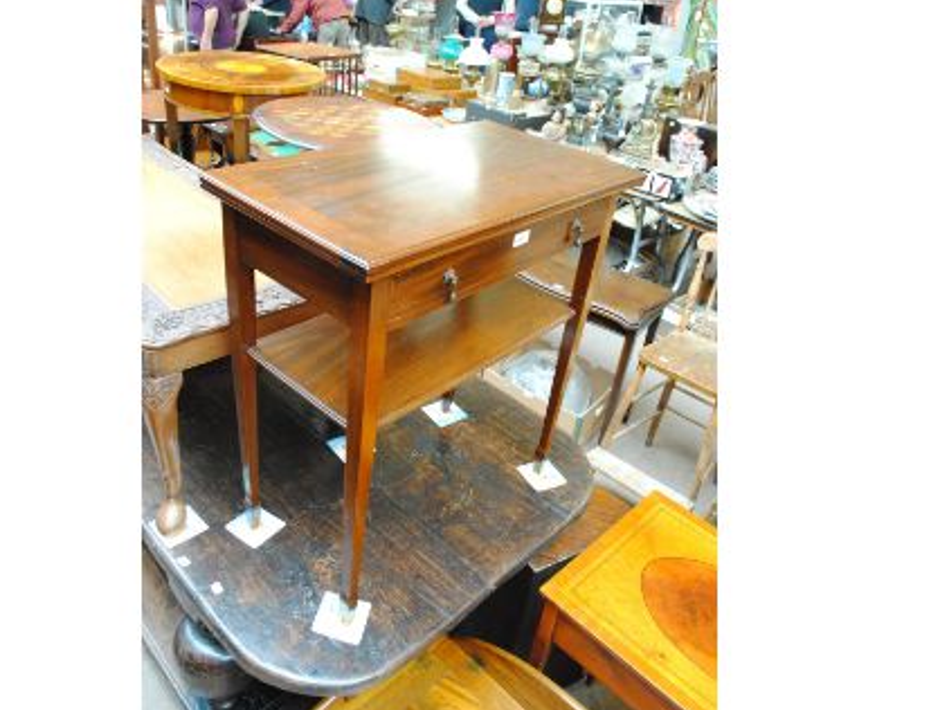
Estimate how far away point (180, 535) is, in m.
1.427
